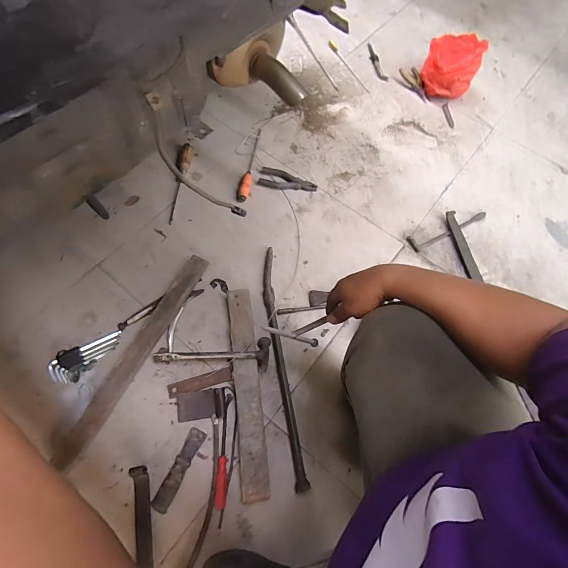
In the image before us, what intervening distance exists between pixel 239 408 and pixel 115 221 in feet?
2.012

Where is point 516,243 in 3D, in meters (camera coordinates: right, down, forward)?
(0.655, -0.114, 0.931)

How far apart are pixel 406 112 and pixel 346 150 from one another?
0.896 ft

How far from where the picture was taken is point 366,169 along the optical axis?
1025mm

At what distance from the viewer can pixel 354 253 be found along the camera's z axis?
0.903 meters

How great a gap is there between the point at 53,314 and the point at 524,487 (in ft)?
2.995

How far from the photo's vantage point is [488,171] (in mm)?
1040

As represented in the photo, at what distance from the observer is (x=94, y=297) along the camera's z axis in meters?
0.821

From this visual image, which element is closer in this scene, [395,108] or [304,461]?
[304,461]

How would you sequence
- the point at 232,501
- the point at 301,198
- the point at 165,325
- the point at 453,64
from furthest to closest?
the point at 453,64
the point at 301,198
the point at 165,325
the point at 232,501

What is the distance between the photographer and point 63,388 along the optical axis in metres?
0.716

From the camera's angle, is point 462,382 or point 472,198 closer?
point 462,382

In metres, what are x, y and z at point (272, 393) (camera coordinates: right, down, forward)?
(-0.027, 0.252, 0.752)

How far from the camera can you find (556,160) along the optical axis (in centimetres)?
106.2

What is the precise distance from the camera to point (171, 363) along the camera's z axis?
2.496 feet

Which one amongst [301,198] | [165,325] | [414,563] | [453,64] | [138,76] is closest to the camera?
[414,563]

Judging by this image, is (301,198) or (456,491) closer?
(456,491)

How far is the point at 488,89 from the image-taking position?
3.783 feet

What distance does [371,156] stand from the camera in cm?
104.6

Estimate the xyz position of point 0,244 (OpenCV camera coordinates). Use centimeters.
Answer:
(-38.6, -5.4, 44.2)

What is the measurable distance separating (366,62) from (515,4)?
744 mm

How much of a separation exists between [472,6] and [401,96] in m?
0.647

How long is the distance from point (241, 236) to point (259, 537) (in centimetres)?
69.0
